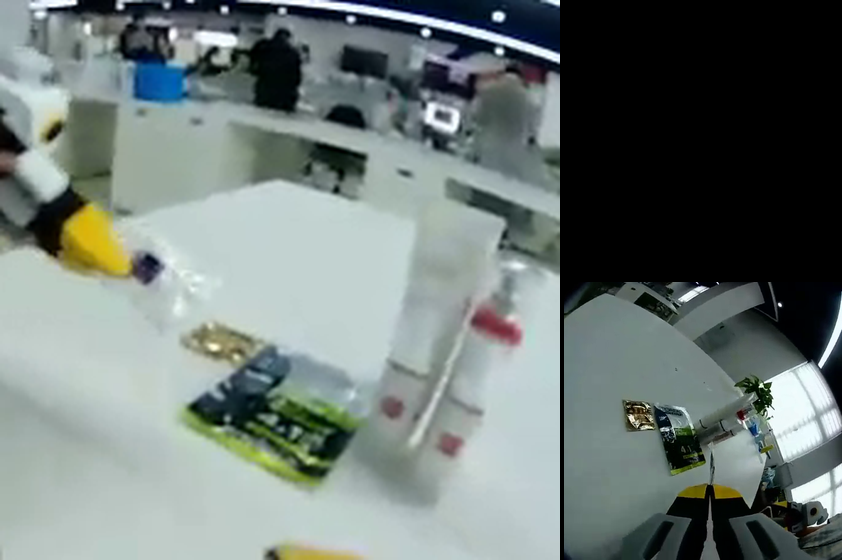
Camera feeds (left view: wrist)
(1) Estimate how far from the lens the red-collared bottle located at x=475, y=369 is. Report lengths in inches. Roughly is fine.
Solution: 12 inches
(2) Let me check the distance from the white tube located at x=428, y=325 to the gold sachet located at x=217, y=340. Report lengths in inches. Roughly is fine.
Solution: 9 inches
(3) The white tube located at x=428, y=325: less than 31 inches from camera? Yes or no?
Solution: yes
